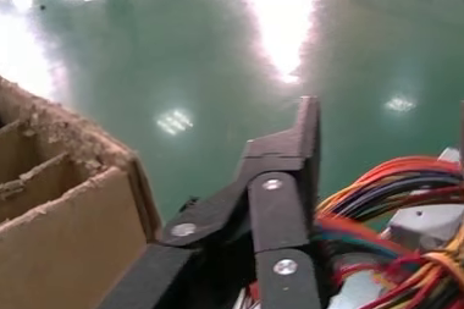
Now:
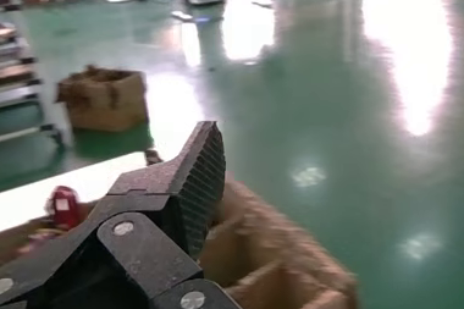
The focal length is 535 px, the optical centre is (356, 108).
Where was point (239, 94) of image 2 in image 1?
[81, 33]
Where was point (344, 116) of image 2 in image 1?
[199, 49]
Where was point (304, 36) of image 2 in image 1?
out of view
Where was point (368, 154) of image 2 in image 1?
[225, 85]
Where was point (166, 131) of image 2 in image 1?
out of view
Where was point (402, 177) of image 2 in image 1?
[261, 105]
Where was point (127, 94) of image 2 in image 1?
out of view
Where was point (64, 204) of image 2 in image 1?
out of view
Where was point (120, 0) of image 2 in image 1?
out of view
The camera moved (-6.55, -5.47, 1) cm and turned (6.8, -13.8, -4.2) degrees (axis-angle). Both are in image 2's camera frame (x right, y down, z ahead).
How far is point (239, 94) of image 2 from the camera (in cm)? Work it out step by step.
Match in image 1: (81, 33)
Lens distortion: small
With the camera's turn undone = (81, 33) rotated by (-6.8, 13.8, 4.2) degrees = (234, 87)
Shift in y = 87 - 94 = -7 px, too small to triangulate
Depth ~ 370.8 cm
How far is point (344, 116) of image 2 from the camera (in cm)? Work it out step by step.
Match in image 1: (199, 49)
Lens distortion: small
With the camera's turn undone = (199, 49) rotated by (-6.8, 13.8, 4.2) degrees = (335, 108)
Shift in x = 335 - 344 = -9 px, too small to triangulate
Depth ~ 329.6 cm
